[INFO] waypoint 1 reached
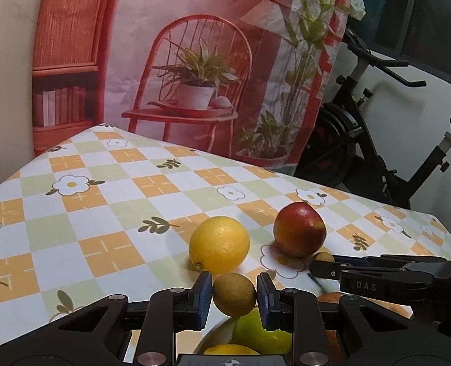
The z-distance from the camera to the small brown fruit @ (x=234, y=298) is 132 millimeters.
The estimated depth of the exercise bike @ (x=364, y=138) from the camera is 1238 millimeters.
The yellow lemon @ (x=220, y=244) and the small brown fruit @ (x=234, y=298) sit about 110 millimeters from each other.
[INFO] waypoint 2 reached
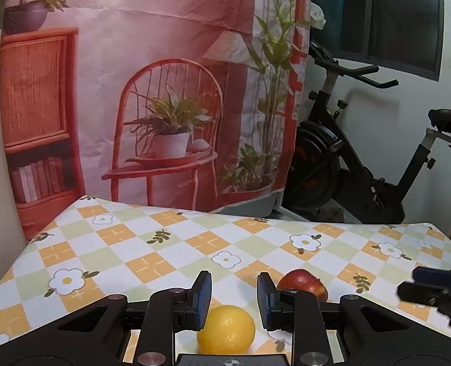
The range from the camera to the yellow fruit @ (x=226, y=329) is 225 millimeters.
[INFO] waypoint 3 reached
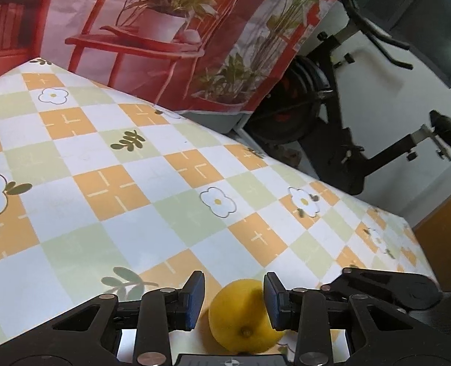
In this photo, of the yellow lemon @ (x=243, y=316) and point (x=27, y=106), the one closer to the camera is the yellow lemon @ (x=243, y=316).
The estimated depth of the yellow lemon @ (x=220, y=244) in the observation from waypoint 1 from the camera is 241 millimeters.
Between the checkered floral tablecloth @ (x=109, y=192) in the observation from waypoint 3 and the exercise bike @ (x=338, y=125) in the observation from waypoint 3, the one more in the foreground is the checkered floral tablecloth.
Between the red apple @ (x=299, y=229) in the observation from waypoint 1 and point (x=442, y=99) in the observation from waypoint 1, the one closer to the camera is the red apple @ (x=299, y=229) in the observation from waypoint 1.
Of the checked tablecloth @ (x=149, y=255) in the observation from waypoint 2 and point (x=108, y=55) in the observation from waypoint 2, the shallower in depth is the checked tablecloth @ (x=149, y=255) in the observation from waypoint 2.
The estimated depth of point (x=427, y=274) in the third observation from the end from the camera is 175 millimeters.
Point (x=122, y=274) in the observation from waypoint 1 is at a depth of 235 millimeters.
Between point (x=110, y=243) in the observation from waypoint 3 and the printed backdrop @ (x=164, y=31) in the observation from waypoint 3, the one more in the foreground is point (x=110, y=243) in the observation from waypoint 3.
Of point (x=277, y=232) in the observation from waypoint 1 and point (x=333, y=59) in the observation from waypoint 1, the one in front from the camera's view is point (x=277, y=232) in the observation from waypoint 1.
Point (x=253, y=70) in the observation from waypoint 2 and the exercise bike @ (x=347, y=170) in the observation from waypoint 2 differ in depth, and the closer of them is point (x=253, y=70) in the observation from waypoint 2.
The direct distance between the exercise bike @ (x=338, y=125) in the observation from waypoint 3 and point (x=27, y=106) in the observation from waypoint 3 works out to 1189 millimeters.
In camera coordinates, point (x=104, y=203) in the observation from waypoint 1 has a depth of 324 millimeters.
